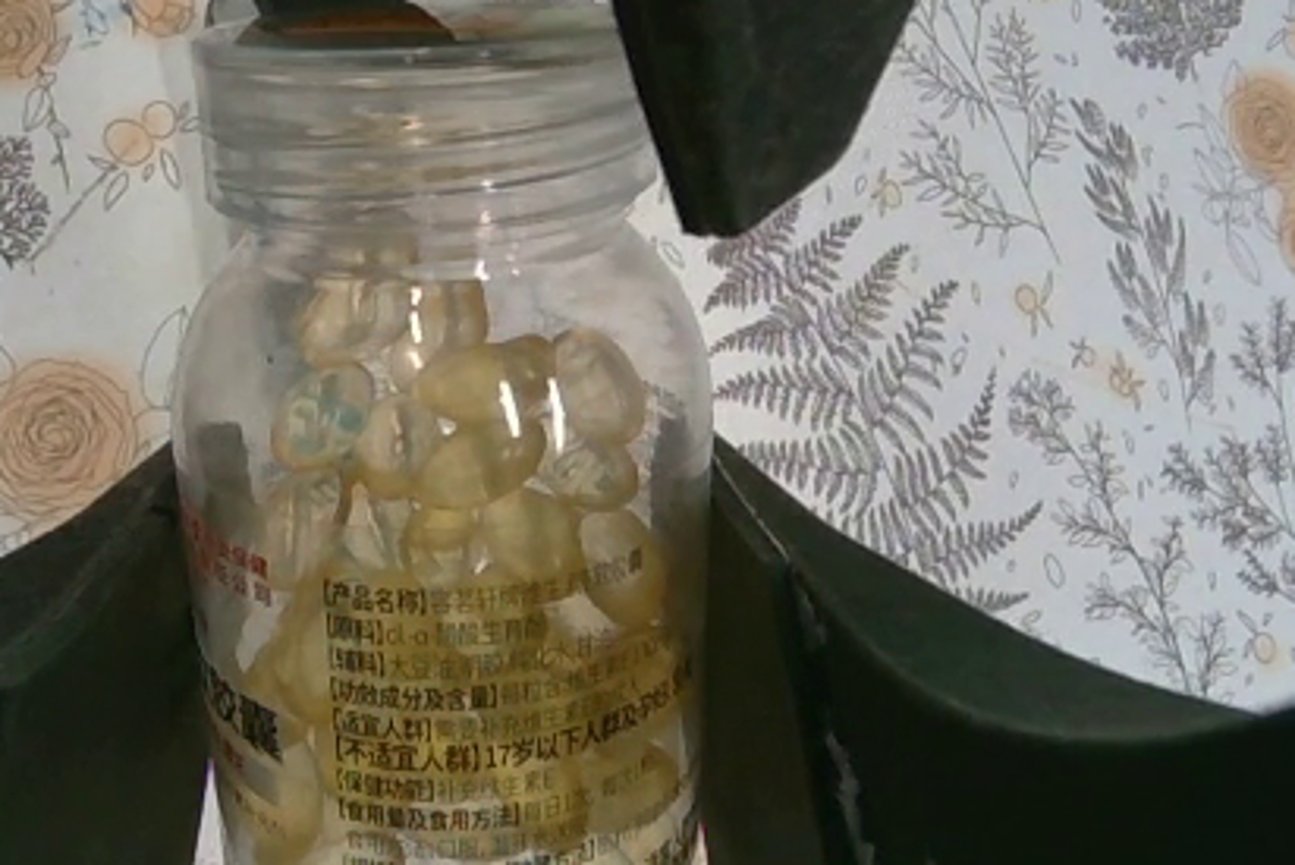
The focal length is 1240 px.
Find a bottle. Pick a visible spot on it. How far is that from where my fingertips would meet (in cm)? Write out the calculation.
Where the fingertips would meet: at (458, 453), depth ≈ 14.9 cm
Bottle: at (444, 391), depth ≈ 9.5 cm
Forward = object depth - fingertip depth = 9.5 - 14.9 = -5.4 cm
Right of the fingertips ≈ -0.1 cm
Down from the fingertips ≈ -1.2 cm
Distance = √(forward² + right² + down²) = √((-5.4)² + (-0.1)² + (-1.2)²) = 5.5 cm
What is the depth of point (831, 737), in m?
0.082
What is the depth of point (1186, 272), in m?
0.405
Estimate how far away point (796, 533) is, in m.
0.106
